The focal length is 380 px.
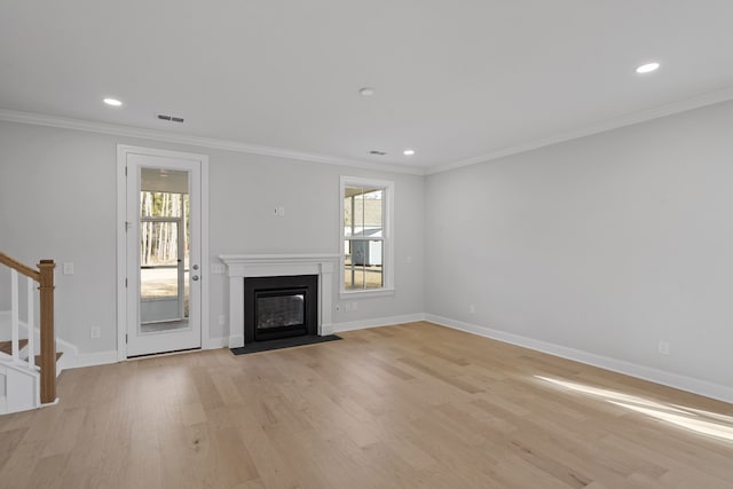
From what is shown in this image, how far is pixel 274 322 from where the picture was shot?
17.3 feet

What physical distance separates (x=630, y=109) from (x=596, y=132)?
1.59ft

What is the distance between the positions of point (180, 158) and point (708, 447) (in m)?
5.52

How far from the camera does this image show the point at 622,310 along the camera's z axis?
13.0 feet

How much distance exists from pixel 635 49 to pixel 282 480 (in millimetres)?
3507

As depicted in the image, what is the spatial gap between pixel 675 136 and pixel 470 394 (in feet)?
10.1

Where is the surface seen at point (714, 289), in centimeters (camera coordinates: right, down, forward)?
(306, 39, 333)

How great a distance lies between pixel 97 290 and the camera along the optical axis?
4.14m

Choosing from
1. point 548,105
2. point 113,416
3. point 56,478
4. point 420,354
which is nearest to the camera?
point 56,478

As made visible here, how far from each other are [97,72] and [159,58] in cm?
63

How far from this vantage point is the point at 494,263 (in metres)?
5.41

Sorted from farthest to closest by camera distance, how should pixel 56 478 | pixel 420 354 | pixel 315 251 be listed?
pixel 315 251, pixel 420 354, pixel 56 478

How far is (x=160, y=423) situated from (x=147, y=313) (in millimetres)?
2072

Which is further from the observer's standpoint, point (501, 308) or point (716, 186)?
point (501, 308)

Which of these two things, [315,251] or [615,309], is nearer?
[615,309]

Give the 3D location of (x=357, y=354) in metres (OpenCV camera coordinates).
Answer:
(-0.10, 1.33, 4.57)

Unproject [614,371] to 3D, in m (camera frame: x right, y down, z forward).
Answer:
(2.61, 1.34, 3.98)

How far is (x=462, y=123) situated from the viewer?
4121 millimetres

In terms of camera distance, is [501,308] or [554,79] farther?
[501,308]

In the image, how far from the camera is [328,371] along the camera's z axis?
3953 mm

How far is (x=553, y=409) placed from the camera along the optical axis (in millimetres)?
3057

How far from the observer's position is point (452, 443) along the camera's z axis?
2520mm

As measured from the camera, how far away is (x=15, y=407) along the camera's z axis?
117 inches
